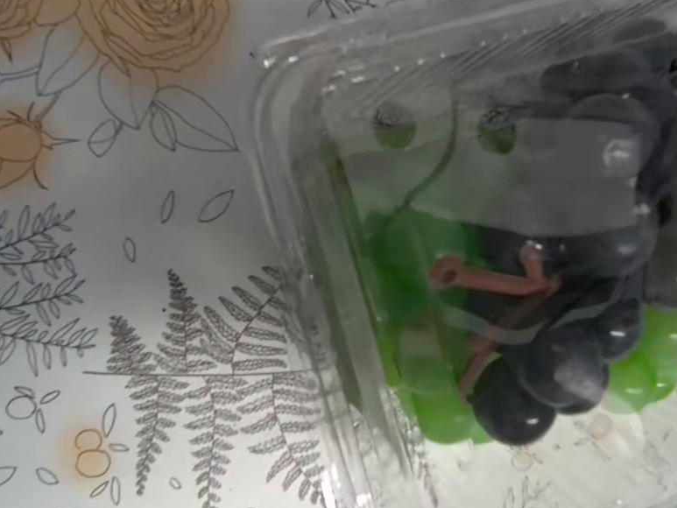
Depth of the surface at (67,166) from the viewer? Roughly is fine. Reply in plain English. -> 6 inches or so.
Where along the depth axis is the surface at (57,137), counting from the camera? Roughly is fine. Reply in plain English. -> Depth: 6 inches.
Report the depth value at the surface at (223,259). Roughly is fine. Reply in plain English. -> 7 inches, roughly.
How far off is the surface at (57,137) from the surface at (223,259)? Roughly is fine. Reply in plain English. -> Best guess: 2 inches.
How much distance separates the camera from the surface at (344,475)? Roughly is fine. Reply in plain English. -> That's 8 inches.
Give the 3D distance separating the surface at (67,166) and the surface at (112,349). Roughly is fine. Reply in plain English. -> About 2 inches.
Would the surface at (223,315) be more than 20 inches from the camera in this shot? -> no
